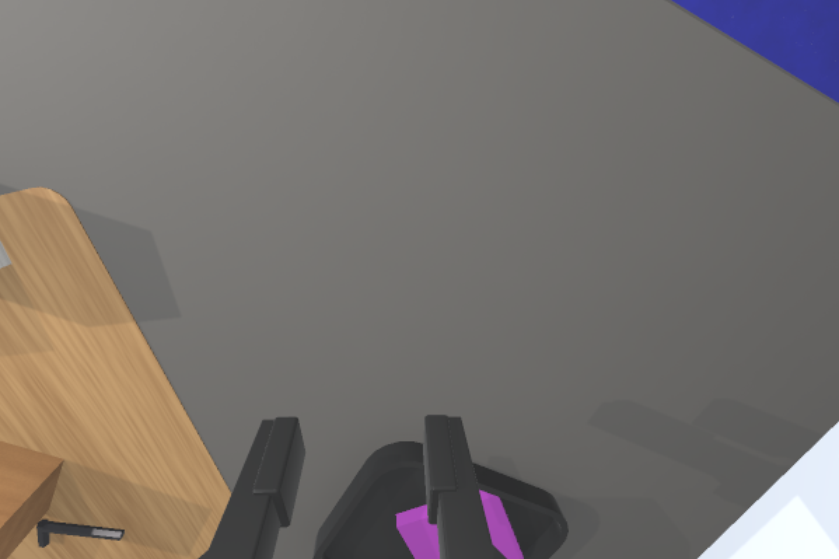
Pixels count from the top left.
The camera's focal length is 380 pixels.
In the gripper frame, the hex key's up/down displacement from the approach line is 132 millimeters down.
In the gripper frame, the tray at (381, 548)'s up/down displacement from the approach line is 166 millimeters down.
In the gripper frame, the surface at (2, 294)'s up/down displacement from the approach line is 7 millimeters up.
